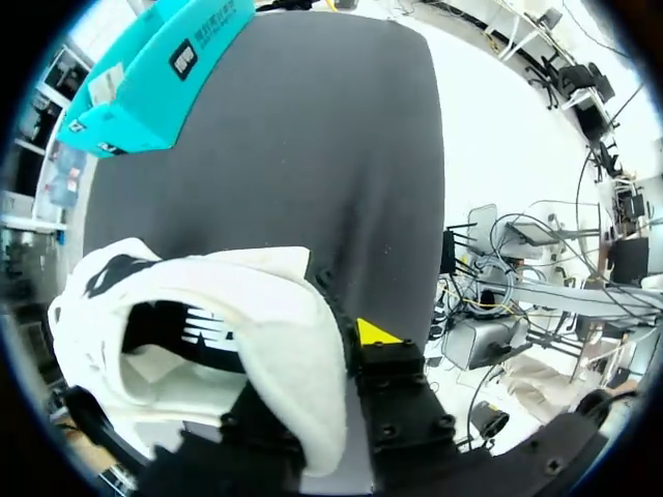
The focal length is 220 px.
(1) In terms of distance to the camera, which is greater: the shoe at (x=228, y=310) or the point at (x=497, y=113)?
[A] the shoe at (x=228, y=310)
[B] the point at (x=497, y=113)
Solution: [B]
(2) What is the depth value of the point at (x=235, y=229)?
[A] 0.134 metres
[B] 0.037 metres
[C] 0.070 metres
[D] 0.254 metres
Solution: [D]
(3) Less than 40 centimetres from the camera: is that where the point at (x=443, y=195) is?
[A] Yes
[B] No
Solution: [A]
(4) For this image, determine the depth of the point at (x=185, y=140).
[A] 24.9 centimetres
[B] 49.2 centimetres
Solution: [A]
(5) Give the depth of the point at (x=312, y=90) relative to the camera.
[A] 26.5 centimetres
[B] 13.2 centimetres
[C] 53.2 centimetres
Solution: [A]
